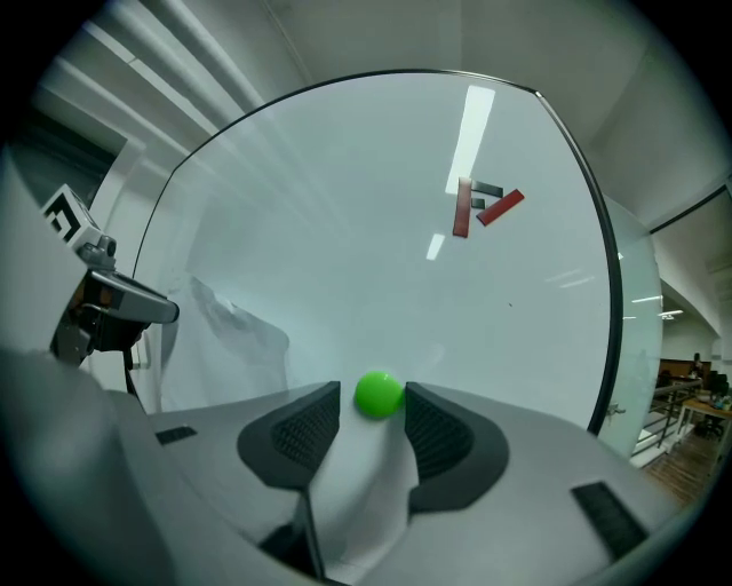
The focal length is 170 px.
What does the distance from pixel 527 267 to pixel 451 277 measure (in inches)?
2.31

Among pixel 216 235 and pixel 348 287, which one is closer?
pixel 348 287

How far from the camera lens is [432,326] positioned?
0.341ft

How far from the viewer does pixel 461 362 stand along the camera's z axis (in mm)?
96

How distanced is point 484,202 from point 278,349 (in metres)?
0.198

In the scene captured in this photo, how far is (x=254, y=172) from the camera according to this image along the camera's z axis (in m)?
0.178

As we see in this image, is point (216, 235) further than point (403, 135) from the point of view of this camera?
Yes

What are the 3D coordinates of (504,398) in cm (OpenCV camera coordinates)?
(9.0, 6.8, 8.5)

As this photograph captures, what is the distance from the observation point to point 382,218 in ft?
0.405

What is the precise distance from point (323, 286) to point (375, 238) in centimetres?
5.2

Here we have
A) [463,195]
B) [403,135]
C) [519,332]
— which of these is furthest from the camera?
[403,135]

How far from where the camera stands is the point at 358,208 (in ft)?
0.425

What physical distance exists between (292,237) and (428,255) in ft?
0.372

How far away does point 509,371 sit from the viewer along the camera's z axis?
0.088 meters

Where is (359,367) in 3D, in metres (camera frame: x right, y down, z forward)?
(-0.005, 0.049, 0.110)

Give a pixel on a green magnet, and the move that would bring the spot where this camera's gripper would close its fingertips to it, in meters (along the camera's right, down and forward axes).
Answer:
[376, 394], offset (0.013, 0.010, -0.007)

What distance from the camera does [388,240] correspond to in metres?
0.120

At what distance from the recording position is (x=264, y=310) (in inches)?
5.31
